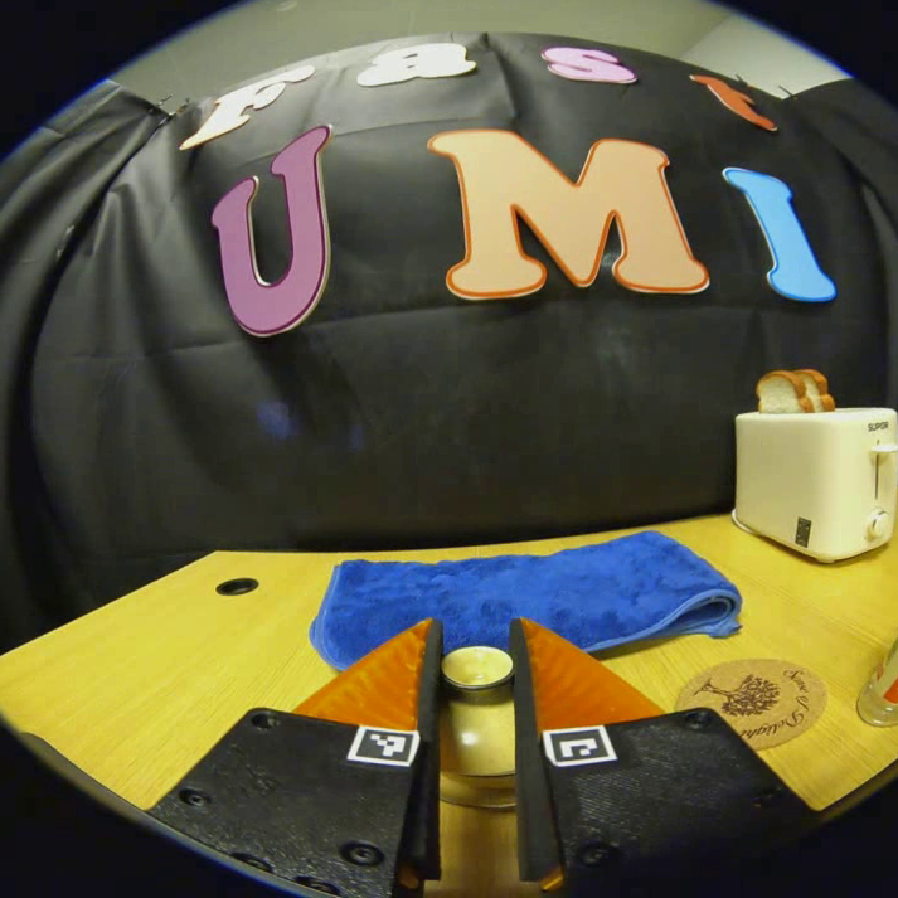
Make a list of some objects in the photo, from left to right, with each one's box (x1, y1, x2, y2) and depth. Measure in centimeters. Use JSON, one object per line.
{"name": "colorful letter", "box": [212, 126, 330, 336], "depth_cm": 42.5}
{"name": "blue towel", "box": [310, 531, 741, 670], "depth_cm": 28.0}
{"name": "colorful letter", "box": [428, 130, 709, 298], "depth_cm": 38.9}
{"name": "colorful letter", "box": [723, 168, 836, 302], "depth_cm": 40.6}
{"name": "bread slice", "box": [756, 370, 814, 413], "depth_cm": 35.0}

